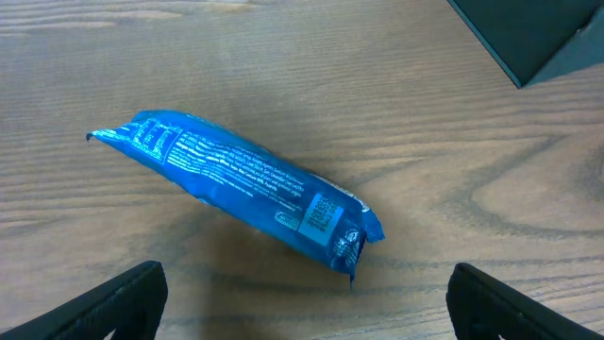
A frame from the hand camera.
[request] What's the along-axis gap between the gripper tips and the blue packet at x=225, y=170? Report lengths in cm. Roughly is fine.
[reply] 9 centimeters ahead.
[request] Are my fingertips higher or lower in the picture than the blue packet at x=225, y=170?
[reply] In the picture, the fingertips appear lower than the blue packet at x=225, y=170.
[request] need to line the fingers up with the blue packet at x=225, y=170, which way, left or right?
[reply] Should be left.
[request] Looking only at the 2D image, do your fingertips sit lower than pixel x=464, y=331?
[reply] No.
